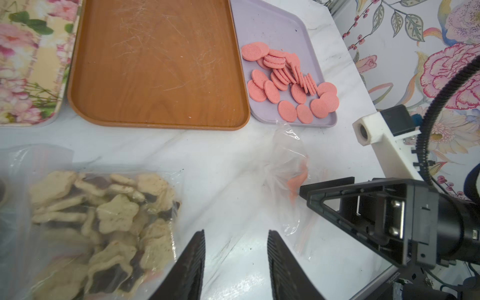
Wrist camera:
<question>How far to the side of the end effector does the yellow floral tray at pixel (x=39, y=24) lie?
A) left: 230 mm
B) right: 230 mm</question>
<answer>A</answer>
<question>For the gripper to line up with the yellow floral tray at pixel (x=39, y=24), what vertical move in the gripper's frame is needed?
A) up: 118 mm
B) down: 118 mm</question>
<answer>A</answer>
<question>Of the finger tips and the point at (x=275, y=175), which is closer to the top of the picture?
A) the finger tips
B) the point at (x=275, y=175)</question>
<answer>B</answer>
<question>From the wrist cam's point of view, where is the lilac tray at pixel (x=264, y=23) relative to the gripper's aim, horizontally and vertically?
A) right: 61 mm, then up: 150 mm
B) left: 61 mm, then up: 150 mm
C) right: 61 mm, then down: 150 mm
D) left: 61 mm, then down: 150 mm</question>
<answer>A</answer>
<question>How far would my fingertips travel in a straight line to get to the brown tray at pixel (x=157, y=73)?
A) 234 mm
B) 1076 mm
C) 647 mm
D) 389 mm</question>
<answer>A</answer>
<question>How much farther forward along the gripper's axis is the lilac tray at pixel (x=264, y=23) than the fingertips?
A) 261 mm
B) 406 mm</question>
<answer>B</answer>
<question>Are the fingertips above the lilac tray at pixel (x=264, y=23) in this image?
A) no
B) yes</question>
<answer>A</answer>
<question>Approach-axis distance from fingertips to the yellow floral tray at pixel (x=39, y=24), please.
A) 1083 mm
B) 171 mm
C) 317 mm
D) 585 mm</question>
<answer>B</answer>
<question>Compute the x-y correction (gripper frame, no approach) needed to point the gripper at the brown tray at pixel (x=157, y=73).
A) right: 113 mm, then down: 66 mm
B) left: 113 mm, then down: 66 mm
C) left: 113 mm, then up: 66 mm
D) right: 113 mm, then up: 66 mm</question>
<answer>C</answer>
